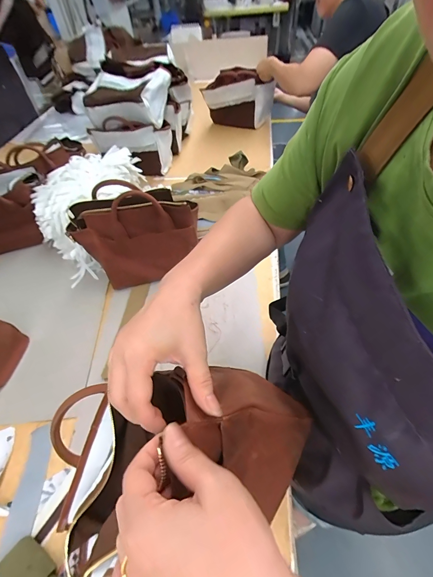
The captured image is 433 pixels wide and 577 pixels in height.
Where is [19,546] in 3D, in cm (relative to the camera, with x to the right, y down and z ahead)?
(-28.1, 36.8, 41.0)

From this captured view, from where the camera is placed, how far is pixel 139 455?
20.7 cm

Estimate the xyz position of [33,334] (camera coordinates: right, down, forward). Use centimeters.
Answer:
(-42.8, 10.7, 67.5)

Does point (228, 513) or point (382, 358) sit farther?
point (382, 358)

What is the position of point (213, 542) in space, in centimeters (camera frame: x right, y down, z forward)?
(-0.1, 12.8, 14.5)

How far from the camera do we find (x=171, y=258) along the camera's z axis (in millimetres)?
699

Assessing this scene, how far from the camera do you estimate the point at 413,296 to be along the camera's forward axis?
18.3 centimetres

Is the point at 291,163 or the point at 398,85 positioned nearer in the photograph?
the point at 398,85

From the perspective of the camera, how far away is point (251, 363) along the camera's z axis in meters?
0.57

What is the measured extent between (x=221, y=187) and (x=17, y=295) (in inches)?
25.23

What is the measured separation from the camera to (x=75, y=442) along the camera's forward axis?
1.710 feet

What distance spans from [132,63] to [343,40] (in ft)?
2.25

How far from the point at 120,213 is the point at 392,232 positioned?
53.5 centimetres

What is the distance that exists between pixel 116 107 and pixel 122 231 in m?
0.50

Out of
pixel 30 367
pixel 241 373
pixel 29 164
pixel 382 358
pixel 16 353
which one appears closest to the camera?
pixel 382 358

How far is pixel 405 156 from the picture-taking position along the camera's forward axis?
18.4cm

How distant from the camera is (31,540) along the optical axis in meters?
0.42

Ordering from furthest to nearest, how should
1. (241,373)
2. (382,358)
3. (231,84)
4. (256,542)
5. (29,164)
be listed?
(231,84), (29,164), (241,373), (382,358), (256,542)

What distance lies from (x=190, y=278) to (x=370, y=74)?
20.9cm

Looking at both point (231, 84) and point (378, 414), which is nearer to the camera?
point (378, 414)

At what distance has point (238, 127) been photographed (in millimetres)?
1272

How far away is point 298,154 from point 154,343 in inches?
8.68

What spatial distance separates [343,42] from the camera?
868mm
